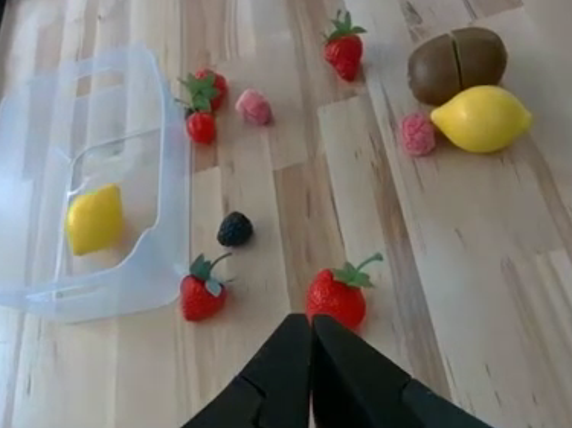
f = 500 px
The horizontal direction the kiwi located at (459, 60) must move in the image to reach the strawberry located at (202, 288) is left.
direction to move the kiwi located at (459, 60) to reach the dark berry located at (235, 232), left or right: left
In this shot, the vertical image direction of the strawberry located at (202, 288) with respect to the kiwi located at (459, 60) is down.
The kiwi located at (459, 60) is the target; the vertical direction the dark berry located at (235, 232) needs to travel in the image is up.
